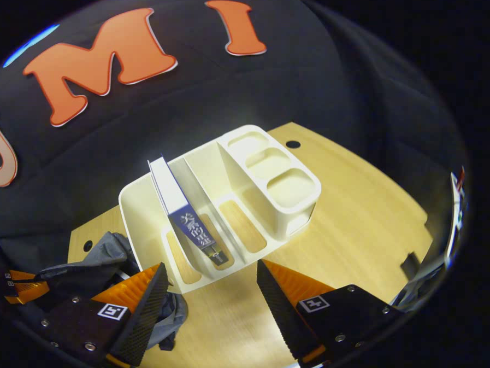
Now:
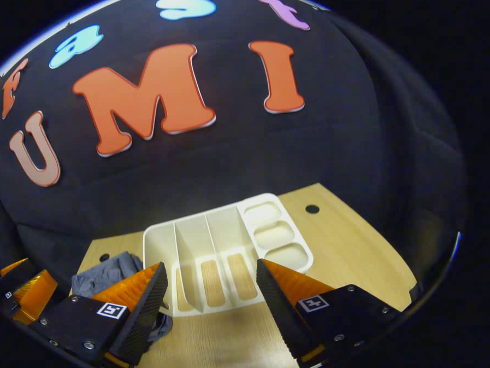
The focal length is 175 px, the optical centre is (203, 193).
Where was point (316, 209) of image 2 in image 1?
[297, 144]
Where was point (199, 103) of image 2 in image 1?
[158, 51]
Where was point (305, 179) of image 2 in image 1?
[277, 117]
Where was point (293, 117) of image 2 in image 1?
[257, 59]
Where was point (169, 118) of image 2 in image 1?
[126, 70]
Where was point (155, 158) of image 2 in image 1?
[116, 116]
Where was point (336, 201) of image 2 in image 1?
[316, 136]
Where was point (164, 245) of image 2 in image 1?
[146, 207]
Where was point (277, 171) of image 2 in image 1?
[248, 113]
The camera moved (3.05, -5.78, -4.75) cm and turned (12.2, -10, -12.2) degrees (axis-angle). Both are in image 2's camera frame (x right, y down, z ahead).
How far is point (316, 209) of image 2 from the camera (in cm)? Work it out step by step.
In image 1: (297, 144)
Lens distortion: too large to triangulate
Estimated depth ≈ 53.4 cm
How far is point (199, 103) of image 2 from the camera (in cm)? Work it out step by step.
In image 1: (158, 51)
Lens distortion: too large to triangulate
Estimated depth ≈ 39.2 cm
